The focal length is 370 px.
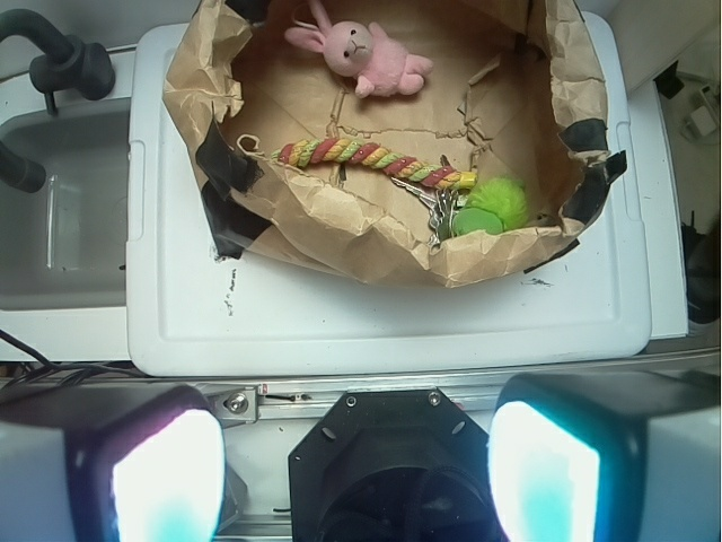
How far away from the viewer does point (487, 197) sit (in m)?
0.28

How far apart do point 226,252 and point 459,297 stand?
192mm

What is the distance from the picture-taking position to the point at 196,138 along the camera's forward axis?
0.20 m

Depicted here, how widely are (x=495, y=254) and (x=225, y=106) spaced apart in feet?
0.55

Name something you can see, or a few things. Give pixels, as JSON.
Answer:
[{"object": "pink bunny", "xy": [363, 58]}, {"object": "paper basket", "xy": [340, 233]}]

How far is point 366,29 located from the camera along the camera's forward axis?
27.4cm

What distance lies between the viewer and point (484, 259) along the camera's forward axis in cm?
19.4

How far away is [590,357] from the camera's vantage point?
0.973ft

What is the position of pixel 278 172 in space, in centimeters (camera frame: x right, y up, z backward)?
(-3.3, 5.4, -19.1)

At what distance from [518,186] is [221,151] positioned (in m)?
0.21

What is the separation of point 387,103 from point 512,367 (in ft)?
0.78

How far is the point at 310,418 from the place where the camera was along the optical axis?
0.30 metres

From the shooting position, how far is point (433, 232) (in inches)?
11.34

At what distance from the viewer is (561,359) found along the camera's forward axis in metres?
0.30

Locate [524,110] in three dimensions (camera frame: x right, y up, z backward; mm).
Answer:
(143, 131, -285)
